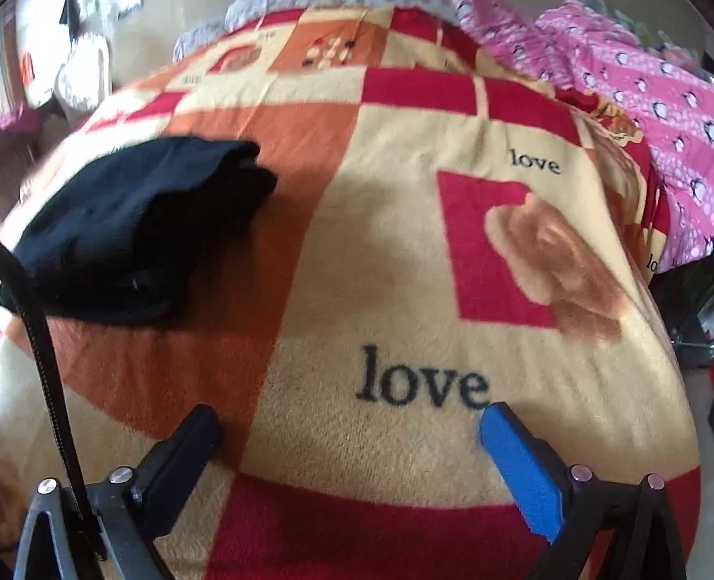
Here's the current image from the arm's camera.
<question>Report the depth value at point (386,425).</question>
<answer>Approximately 10.7 cm</answer>
<question>Identify the one closer to the camera: point (355,554) or point (413,339).</question>
<answer>Point (355,554)</answer>
<question>Next, the distance between point (104,228) and point (413,339).</question>
<answer>Approximately 15.2 cm</answer>
